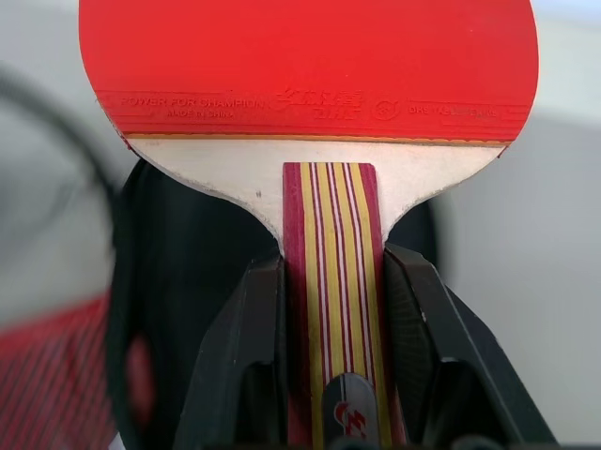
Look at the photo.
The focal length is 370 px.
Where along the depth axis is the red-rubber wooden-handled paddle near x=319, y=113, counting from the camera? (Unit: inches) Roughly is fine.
4 inches, roughly.
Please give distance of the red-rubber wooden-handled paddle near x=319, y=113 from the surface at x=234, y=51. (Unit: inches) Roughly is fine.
1 inch or so.
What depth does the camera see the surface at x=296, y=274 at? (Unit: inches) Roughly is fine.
The surface at x=296, y=274 sits about 3 inches away.
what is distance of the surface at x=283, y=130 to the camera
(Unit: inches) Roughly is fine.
The depth is 4 inches.
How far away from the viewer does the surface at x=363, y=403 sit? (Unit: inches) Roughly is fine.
Around 3 inches.
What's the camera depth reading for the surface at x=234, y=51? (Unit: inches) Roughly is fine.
Somewhere near 4 inches.
